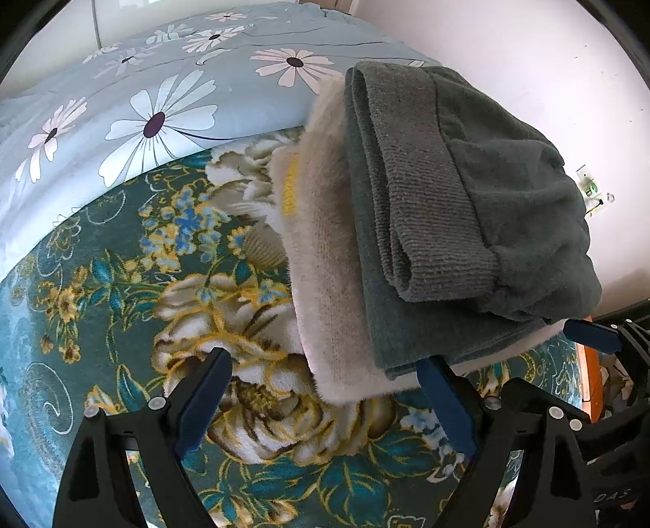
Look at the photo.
From the lens, the spot at (x=180, y=277) is about 23.3 centimeters away.
The spot at (x=179, y=157) lies at roughly 27.5 centimeters from the camera.
In this photo, of the spot at (x=167, y=120) and the spot at (x=307, y=479), the more distant one is the spot at (x=167, y=120).
The spot at (x=237, y=259) and the spot at (x=399, y=336) differ in depth, and the closer of them is the spot at (x=399, y=336).
The image puts the spot at (x=213, y=480) at a depth of 16.1 centimeters.
The distance separating the spot at (x=307, y=479) and the spot at (x=213, y=480) is roughly 9.5 centimeters.
distance from the spot at (x=399, y=336) to the spot at (x=180, y=277) is roughly 22.0 centimeters
